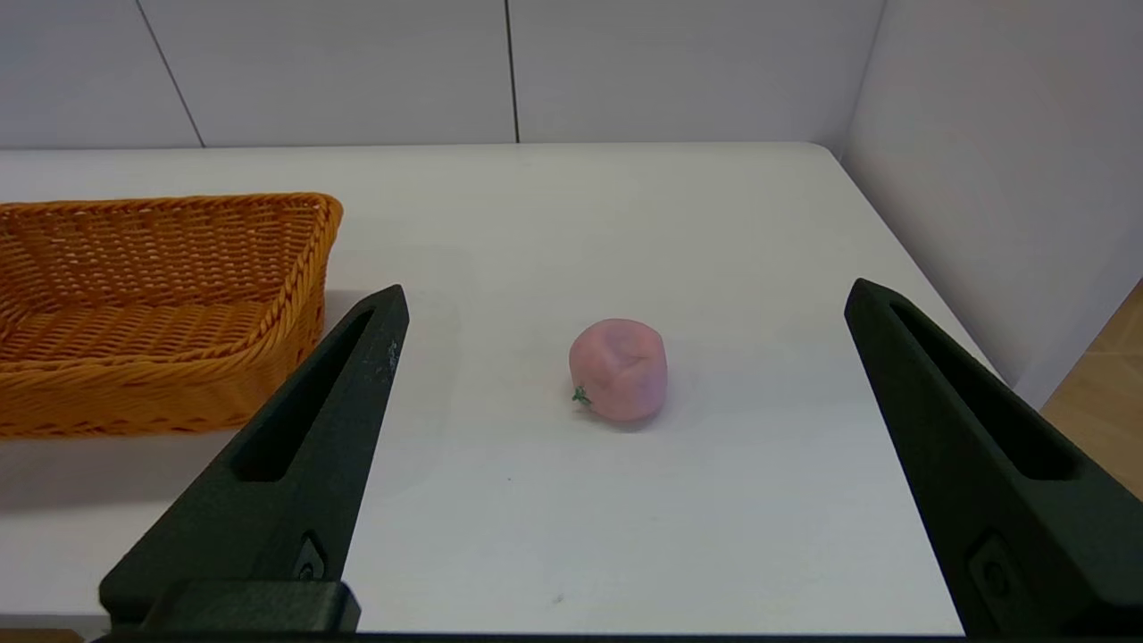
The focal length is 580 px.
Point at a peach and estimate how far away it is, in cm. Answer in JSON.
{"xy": [617, 358], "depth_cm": 37.3}
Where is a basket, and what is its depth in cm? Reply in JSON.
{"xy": [164, 288], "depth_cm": 49.8}
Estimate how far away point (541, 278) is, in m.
0.515
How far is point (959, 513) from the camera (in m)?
0.084
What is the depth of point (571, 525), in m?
0.340
